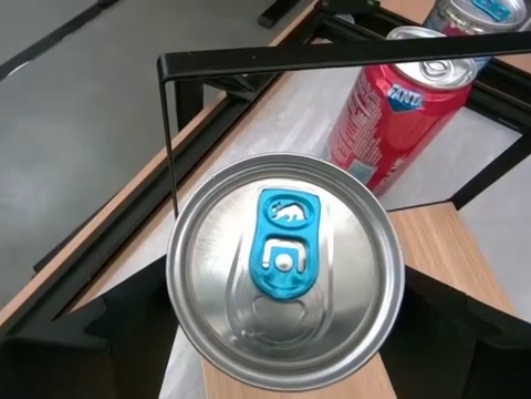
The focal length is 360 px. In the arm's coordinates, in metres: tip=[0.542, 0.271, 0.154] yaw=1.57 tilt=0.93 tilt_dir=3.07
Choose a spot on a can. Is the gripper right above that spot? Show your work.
Can: at (285, 267)
Going straight down, the gripper lands at: (266, 265)
Gap right in the image ≈ 0.000 m
Gap up in the image ≈ -0.011 m
Image right, in the arm's axes = (cos(yaw), sin(yaw)) = (cos(1.57), sin(1.57)) = (0.001, 1.000)
Image up, in the arm's axes = (-sin(yaw), cos(yaw)) = (-1.000, 0.001)
Move = gap right · image right + gap up · image up = 0.000 · (0.001, 1.000) + (-0.011) · (-1.000, 0.001) = (0.011, 0.000) m
Goal = tip + move = (0.542, 0.271) + (0.011, 0.000) = (0.553, 0.271) m
Length of the move = √(0.011² + 0.000²) = 0.011 m
Lined up (within 0.02 m)? 0.011 < 0.02, so yes
